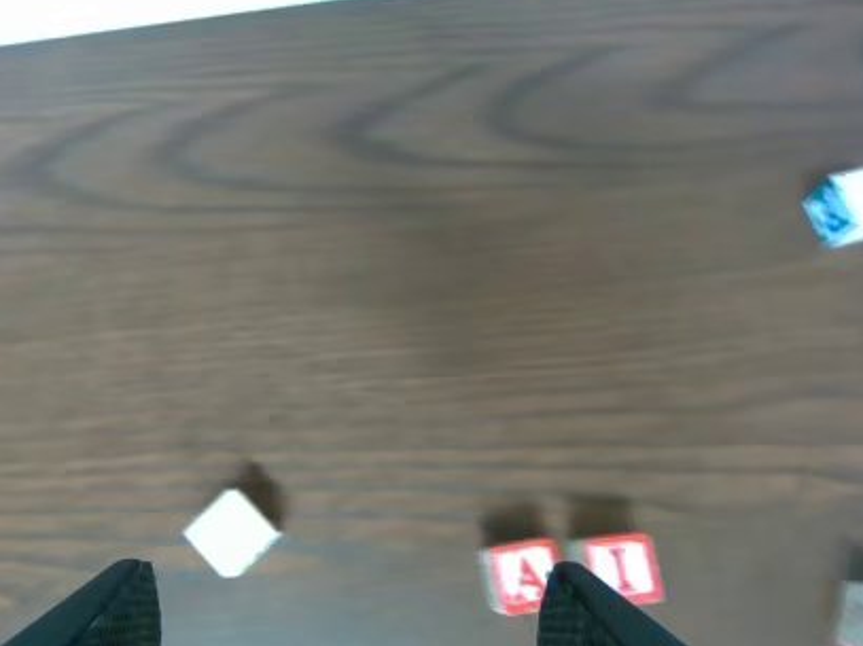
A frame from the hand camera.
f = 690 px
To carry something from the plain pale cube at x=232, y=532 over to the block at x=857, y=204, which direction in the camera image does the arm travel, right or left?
right
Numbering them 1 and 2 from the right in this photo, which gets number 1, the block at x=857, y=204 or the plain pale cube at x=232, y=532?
the block
